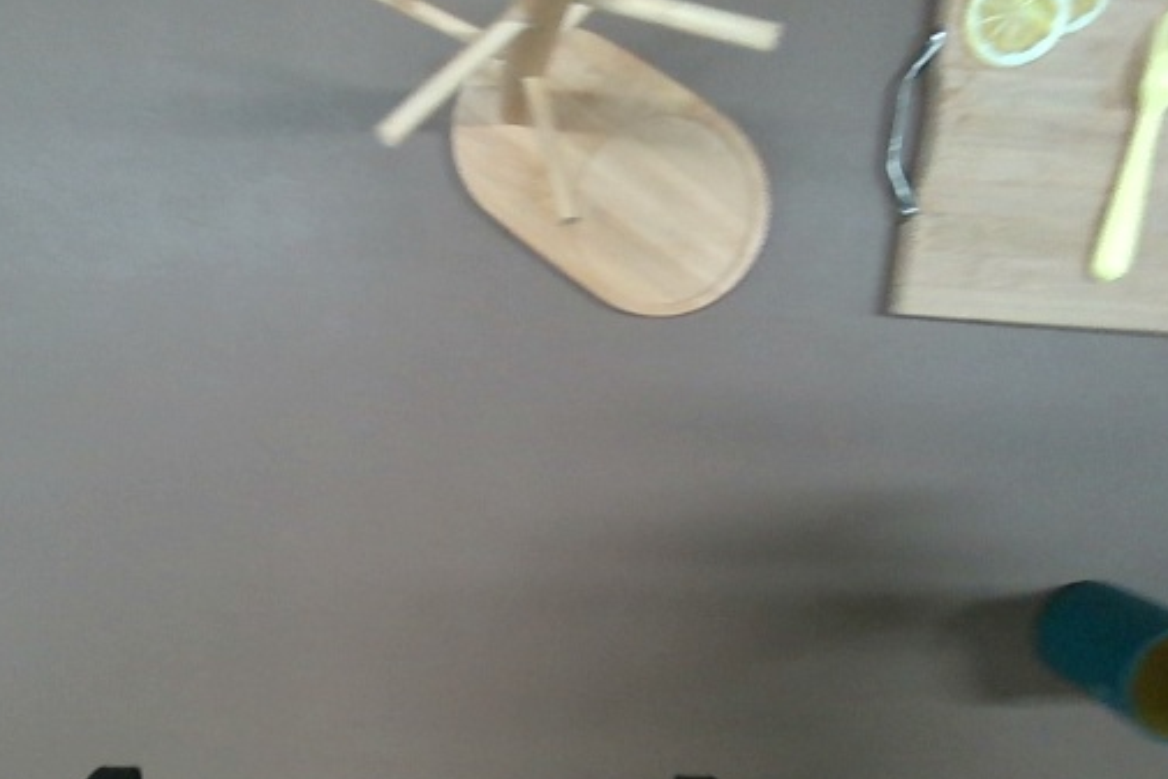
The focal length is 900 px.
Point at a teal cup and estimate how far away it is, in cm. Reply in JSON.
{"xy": [1109, 639], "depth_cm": 58.2}
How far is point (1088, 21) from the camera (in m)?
0.549
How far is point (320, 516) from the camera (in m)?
0.633
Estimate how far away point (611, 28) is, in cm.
56.7
